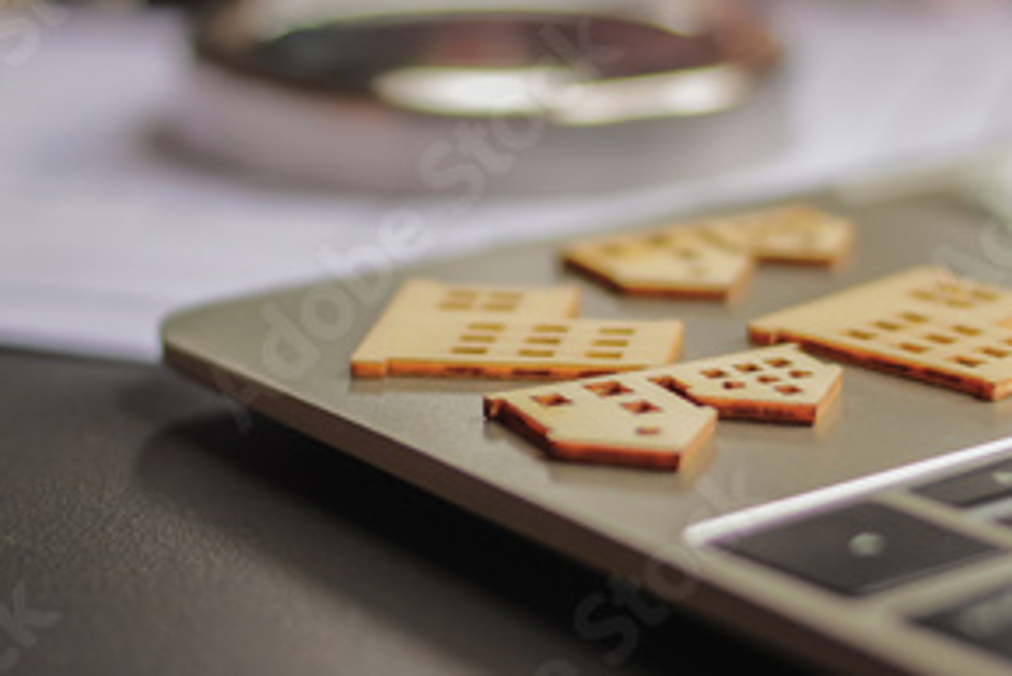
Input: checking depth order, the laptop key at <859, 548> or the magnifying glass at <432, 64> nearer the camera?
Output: The laptop key.
